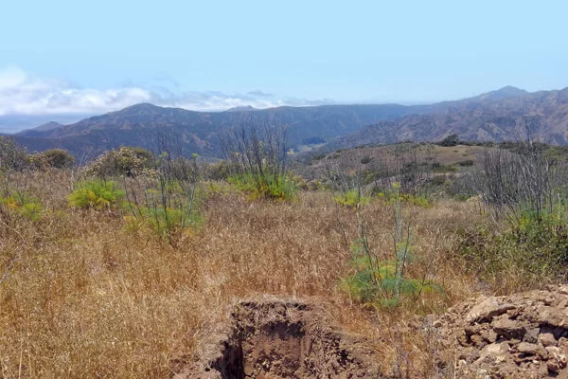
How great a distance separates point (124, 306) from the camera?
2.79 meters

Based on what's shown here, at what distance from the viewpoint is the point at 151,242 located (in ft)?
14.2

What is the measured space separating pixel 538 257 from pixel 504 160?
3.73 meters

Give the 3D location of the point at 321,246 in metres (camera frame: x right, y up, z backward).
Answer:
(0.38, -0.59, -4.26)

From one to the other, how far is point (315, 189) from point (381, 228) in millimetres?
6454

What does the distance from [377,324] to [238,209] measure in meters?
3.40

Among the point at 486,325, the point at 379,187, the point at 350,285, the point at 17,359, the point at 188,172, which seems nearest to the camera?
the point at 17,359

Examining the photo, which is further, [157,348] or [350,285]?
[350,285]

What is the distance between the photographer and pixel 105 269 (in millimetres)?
3670

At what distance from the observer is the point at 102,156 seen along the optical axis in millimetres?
10125

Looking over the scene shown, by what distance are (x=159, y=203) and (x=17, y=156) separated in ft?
10.6

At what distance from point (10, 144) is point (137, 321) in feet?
19.3

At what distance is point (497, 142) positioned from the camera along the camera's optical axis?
6742 mm

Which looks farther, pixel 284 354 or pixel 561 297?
pixel 284 354

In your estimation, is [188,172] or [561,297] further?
[188,172]

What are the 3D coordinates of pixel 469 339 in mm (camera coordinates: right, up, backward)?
(1188, -963, -2674)

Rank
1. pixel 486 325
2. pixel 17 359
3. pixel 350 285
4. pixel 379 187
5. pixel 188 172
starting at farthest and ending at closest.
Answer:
1. pixel 379 187
2. pixel 188 172
3. pixel 350 285
4. pixel 486 325
5. pixel 17 359

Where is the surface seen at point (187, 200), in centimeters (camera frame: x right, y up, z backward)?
(-135, -15, -586)

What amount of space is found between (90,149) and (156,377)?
279 inches

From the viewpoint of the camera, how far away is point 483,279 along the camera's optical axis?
3.66 metres

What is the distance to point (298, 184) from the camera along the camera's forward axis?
9055mm

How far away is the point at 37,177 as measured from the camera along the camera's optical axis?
809 centimetres

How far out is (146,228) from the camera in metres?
4.60
